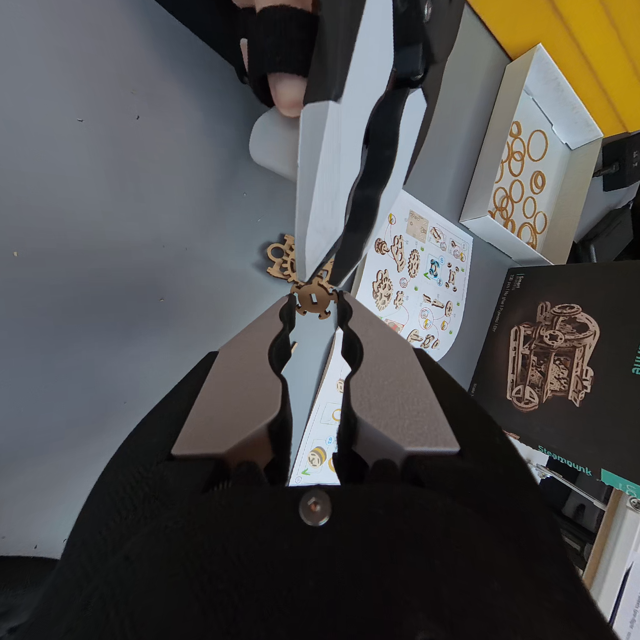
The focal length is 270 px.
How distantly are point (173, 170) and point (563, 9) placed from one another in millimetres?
379

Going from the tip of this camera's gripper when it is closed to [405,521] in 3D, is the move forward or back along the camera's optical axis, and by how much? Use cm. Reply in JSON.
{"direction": "back", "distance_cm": 10.5}

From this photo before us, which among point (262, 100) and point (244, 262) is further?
point (244, 262)

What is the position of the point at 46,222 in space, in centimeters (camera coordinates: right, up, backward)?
(-16.3, 5.8, -15.9)

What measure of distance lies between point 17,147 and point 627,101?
1.834ft

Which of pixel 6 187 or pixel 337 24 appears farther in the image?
pixel 6 187

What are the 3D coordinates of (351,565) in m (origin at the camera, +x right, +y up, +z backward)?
(0.005, -0.039, -0.043)

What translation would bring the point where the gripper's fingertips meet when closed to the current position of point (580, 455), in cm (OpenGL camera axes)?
(23.3, -13.4, -8.5)

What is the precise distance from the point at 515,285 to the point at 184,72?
0.390m

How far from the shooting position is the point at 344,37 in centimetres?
8.2

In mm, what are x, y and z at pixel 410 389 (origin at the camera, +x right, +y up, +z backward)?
(27, -21, -80)

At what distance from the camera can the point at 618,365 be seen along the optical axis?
236 millimetres

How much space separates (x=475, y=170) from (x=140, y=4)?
0.317 m

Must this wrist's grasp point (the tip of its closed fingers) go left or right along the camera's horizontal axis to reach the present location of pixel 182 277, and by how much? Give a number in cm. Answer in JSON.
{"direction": "left", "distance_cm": 9.8}

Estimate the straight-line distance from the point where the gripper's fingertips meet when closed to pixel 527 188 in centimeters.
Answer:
36.6

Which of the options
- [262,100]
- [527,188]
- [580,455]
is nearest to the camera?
[262,100]

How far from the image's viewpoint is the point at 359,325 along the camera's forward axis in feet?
0.352

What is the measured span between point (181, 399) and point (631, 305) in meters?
0.361

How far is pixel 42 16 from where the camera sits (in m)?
0.148

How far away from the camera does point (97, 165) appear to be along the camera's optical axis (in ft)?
0.545

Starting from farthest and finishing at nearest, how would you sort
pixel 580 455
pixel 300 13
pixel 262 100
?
1. pixel 580 455
2. pixel 262 100
3. pixel 300 13

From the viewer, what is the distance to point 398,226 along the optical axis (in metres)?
0.262

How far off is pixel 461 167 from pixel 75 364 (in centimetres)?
38.8

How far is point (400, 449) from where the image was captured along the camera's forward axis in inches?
2.51

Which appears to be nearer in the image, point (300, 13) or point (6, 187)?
point (300, 13)

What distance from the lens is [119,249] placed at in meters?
0.176

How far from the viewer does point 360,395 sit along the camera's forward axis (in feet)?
0.254
